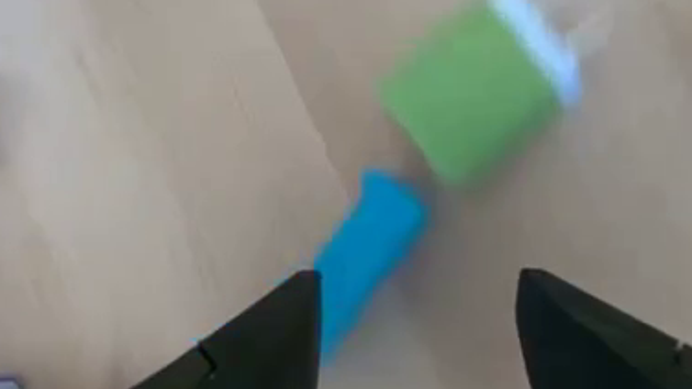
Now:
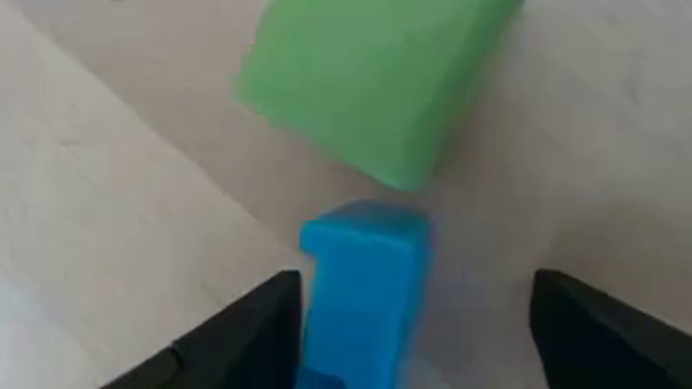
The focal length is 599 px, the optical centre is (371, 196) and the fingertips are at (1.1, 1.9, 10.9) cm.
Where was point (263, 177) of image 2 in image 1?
[346, 131]
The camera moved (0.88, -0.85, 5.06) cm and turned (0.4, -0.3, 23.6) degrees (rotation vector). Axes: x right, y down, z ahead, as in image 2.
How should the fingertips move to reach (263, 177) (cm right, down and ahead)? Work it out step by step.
Same point in image 1: (346, 131)
Lens distortion: small
With the camera's turn undone = (346, 131) rotated by (-0.4, 0.3, -23.6) degrees = (326, 150)
Disparity in x = 326 − 263 = 63 px
Pixels from centre = 326 − 371 = -45 px
Depth = (focal length × move right − pixels from centre × move ahead) / disparity = (599 × 0.88 − (-45) × 5.06) / 63 = (527.12 − (-227.7)) / 63 = 754.82 / 63 = 12.0 cm
Right of the camera = (x − centre x) × depth / focal length = (263 − 371) × 12.0 / 599 = -2.2 cm
Down from the camera = (y − centre y) × depth / focal length = (177 − 196) × 12.0 / 599 = -0.4 cm
From the fingertips = (right, down, depth) − fingertips = (-2.2, -0.4, 12.0) − (1.1, 1.9, 10.9) = (-3.3, -2.3, 1.1) cm
Between the fingers? no
